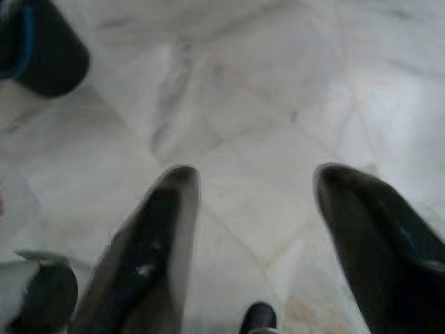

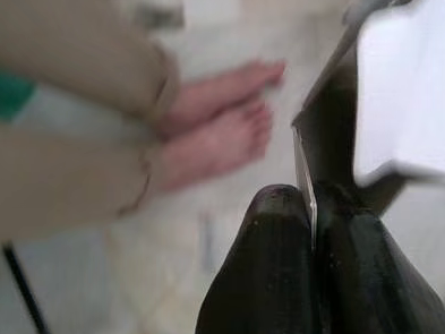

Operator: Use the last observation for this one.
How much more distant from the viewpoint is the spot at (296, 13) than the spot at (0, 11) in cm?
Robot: 32.0 cm
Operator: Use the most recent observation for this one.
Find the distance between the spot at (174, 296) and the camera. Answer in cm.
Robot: 76.2 cm
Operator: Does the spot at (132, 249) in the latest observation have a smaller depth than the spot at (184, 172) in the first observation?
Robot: No
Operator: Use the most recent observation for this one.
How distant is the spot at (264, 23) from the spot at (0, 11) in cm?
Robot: 44.0 cm
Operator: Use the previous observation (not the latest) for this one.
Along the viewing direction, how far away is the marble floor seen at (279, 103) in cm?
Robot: 80.0 cm
